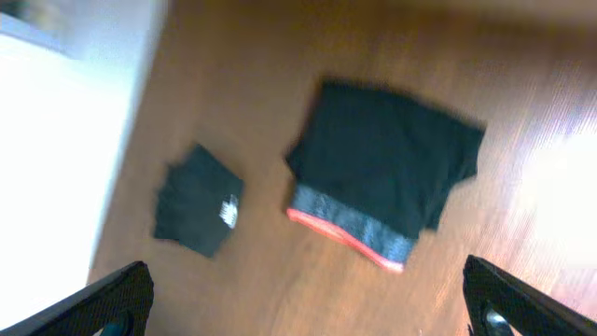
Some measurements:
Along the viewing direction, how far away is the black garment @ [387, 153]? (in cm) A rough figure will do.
That's 39 cm.

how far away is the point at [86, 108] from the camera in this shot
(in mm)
Its depth is about 504 mm.

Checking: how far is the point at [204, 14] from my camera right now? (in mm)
529 mm, roughly.

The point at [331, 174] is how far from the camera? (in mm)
Estimated at 418 mm.

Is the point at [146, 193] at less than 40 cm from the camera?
no

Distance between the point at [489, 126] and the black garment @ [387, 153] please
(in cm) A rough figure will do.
Roughly 13 cm in a straight line.

